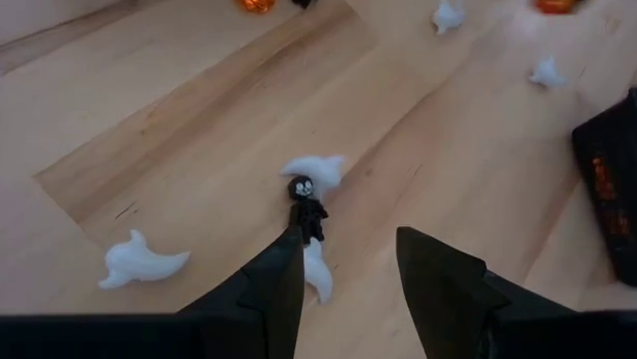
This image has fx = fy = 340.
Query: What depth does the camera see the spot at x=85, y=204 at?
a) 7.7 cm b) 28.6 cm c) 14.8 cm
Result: c) 14.8 cm
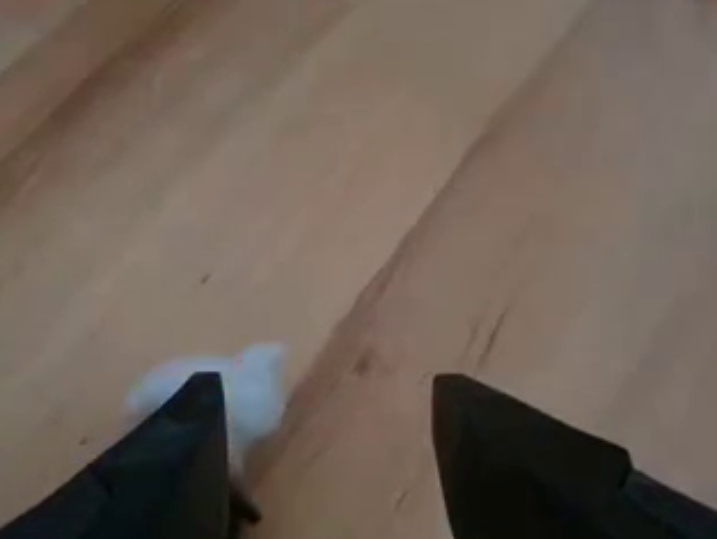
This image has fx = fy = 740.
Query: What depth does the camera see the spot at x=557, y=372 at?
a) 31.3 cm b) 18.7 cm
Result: b) 18.7 cm
